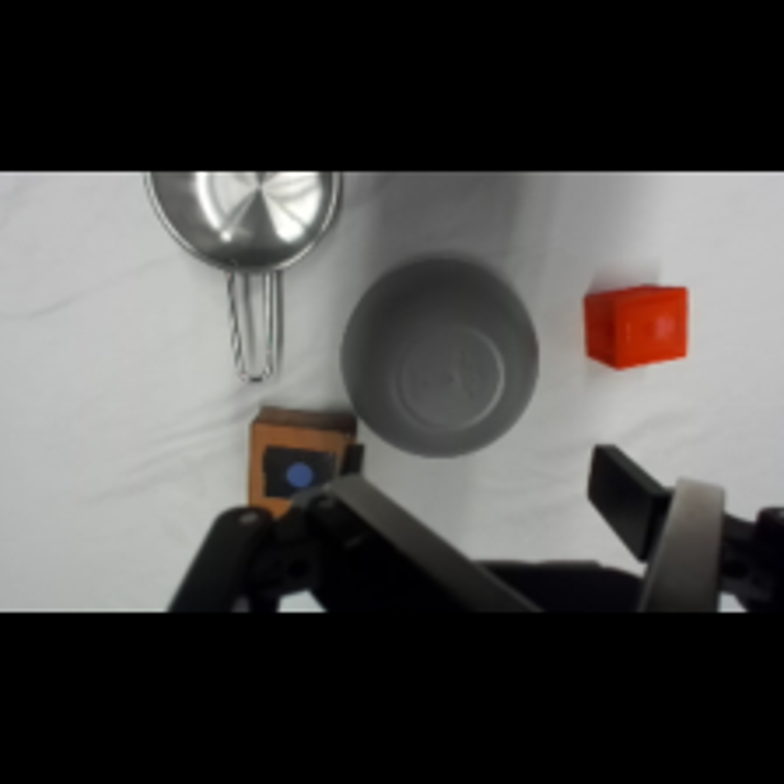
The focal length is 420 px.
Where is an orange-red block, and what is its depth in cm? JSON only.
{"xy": [635, 327], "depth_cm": 34.1}
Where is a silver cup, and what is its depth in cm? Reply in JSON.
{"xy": [246, 215], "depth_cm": 34.5}
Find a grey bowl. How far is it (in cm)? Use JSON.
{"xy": [439, 355], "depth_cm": 32.8}
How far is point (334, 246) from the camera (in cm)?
36.2
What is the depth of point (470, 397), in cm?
33.6
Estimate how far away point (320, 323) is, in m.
0.38
